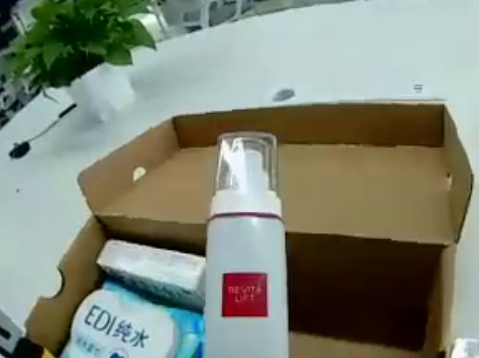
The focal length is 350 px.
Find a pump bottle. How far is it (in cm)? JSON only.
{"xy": [244, 300], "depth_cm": 10.6}
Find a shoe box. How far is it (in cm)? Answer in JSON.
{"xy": [338, 217], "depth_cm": 21.0}
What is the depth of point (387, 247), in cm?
18.3
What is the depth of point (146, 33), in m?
0.72
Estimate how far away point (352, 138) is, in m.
0.31
